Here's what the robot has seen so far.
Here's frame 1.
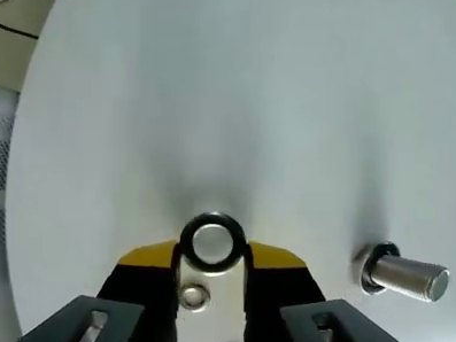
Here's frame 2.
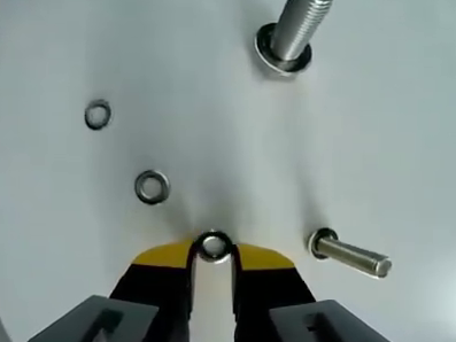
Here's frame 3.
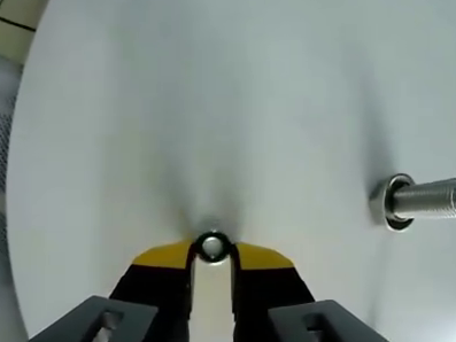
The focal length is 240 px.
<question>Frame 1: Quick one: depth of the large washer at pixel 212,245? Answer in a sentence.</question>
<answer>Its depth is about 0.134 m.</answer>
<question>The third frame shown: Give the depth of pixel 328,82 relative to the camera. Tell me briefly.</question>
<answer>Somewhere near 0.146 m.</answer>
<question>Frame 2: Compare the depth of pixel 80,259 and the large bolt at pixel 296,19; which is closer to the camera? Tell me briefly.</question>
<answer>Looks like the large bolt at pixel 296,19.</answer>
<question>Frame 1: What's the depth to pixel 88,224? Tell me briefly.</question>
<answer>Approximately 0.130 m.</answer>
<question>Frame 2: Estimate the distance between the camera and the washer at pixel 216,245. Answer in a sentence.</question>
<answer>That's 0.128 m.</answer>
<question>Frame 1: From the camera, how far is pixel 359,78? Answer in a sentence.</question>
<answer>It's roughly 0.153 m from the lens.</answer>
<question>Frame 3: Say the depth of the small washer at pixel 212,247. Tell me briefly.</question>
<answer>Close to 0.127 m.</answer>
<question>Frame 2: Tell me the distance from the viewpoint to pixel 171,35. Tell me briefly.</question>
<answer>0.138 m, roughly.</answer>
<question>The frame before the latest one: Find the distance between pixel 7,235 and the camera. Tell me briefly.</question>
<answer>About 0.115 m.</answer>
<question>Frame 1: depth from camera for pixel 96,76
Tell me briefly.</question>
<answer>Close to 0.140 m.</answer>
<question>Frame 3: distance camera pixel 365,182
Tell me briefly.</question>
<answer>About 0.139 m.</answer>
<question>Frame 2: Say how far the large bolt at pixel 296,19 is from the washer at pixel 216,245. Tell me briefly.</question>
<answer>Estimated: 0.120 m.</answer>
